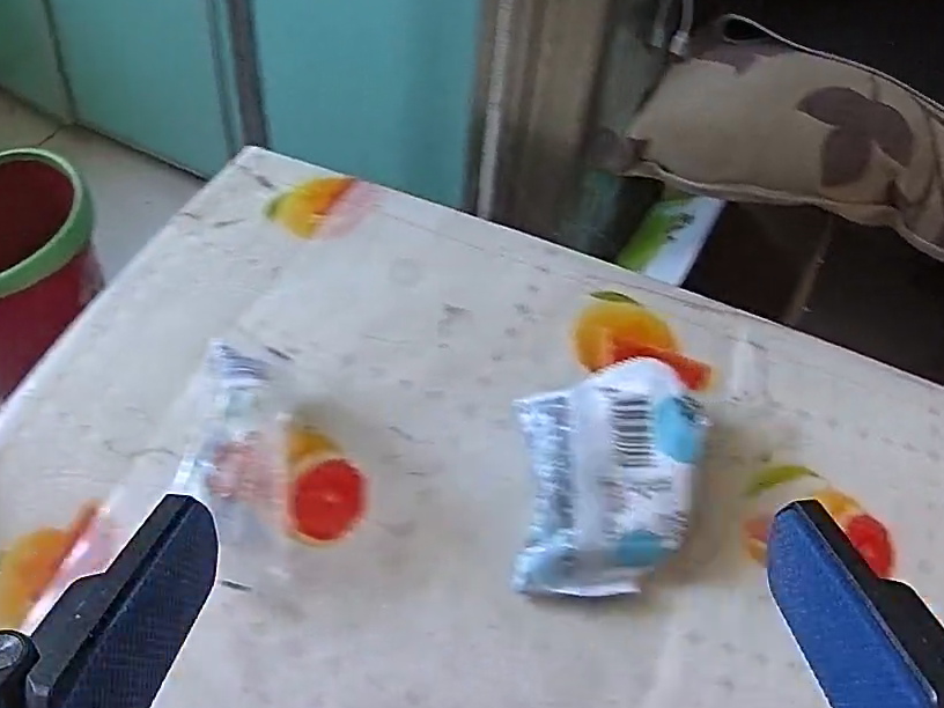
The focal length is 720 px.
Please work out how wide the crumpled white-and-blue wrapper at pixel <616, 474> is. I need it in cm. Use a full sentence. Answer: The true width of the crumpled white-and-blue wrapper at pixel <616, 474> is 6.5 centimetres.
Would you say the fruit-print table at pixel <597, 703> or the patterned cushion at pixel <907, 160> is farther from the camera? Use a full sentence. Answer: Of the fruit-print table at pixel <597, 703> and the patterned cushion at pixel <907, 160>, the more remote from the camera is the patterned cushion.
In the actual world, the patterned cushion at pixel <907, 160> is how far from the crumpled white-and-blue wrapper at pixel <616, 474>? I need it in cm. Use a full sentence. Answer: A string stretched from the patterned cushion at pixel <907, 160> to the crumpled white-and-blue wrapper at pixel <616, 474> would measure 39.7 centimetres.
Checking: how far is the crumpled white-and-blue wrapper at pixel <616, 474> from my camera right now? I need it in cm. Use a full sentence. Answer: The estimated depth of the crumpled white-and-blue wrapper at pixel <616, 474> from the camera is 26.5 centimetres.
